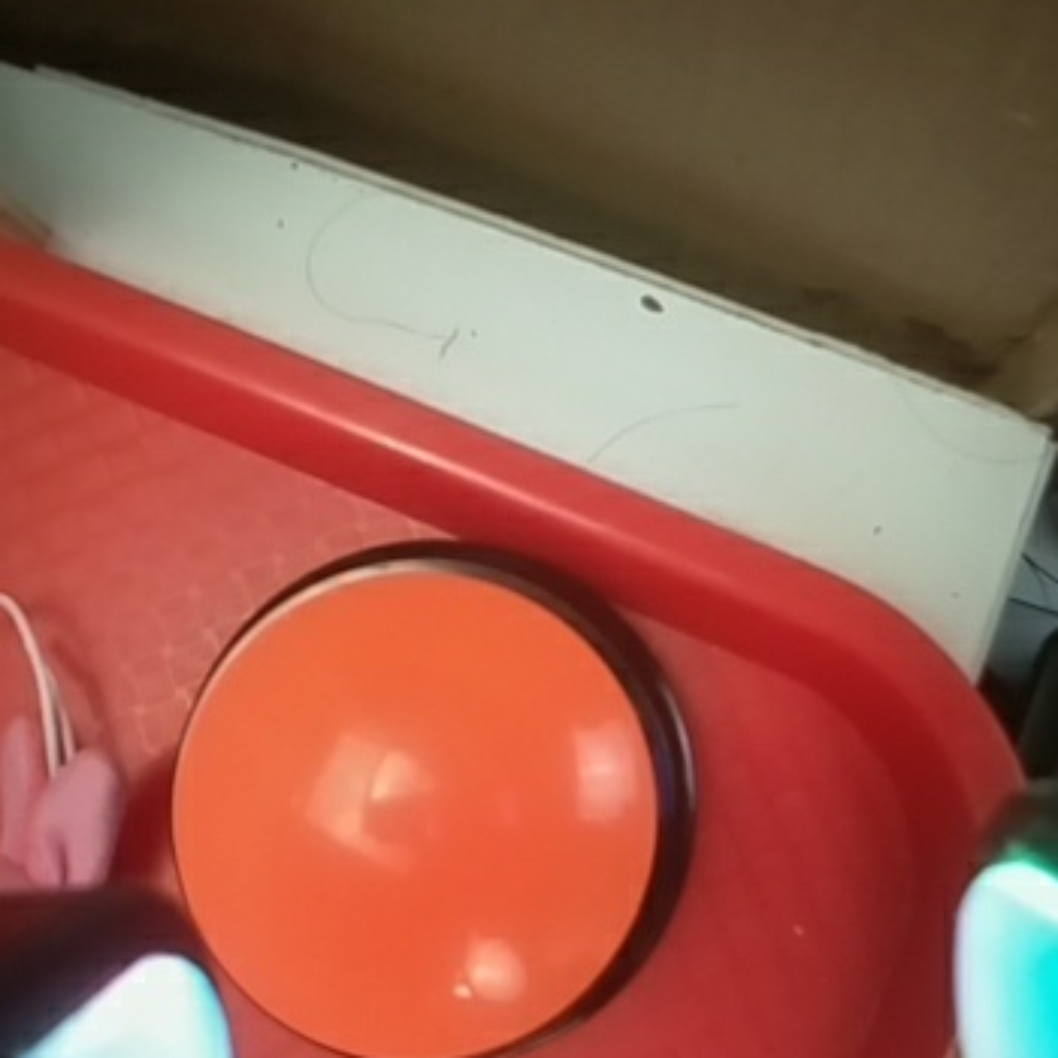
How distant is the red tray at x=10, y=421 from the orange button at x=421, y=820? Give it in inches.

Close to 4.7 inches.

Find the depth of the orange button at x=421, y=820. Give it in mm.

Maybe 147 millimetres.

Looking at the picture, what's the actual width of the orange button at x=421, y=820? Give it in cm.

Something like 7.4 centimetres.

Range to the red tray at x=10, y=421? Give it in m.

About 0.189 metres.

